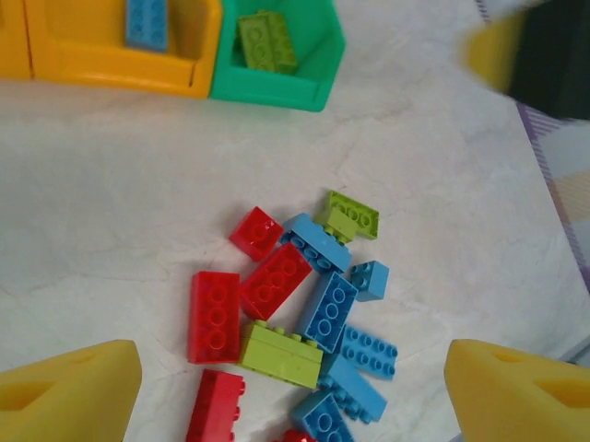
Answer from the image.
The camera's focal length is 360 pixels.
If the image gets a direction arrow showing which way the lime brick at <359, 212> must move to reach the gripper, does it point right or left?
left
Would shifting the lime brick at <359, 212> to the right, in the camera's view, reduce its clearance from the red lego at <256, 235>?
no
